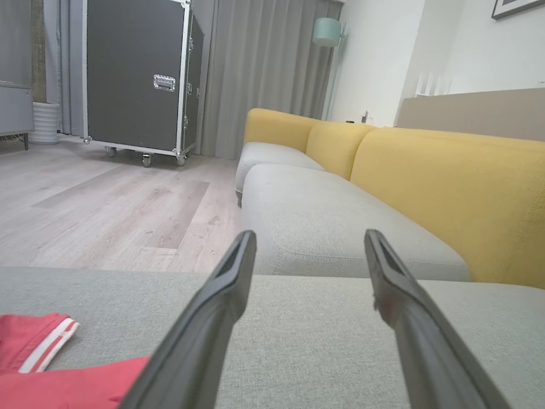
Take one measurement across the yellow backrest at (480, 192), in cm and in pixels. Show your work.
Actual size ≈ 41.3 cm
Edges: (469, 269), (489, 136)
Apparent size = sqrt((489 - 469)^2 + (269 - 136)^2) = 134 px
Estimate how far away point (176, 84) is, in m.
2.148
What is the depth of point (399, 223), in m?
0.861
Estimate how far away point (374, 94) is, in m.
2.173
